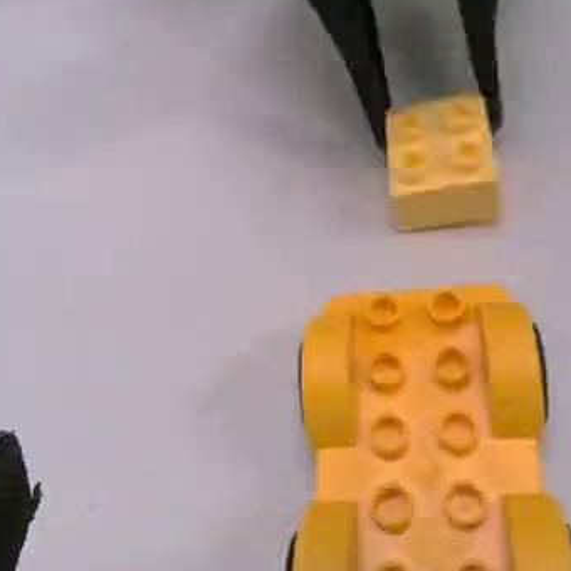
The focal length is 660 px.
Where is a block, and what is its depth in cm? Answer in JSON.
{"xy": [440, 155], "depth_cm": 20.2}
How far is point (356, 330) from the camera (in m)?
0.17
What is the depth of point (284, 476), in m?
0.17
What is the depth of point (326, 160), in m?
0.24
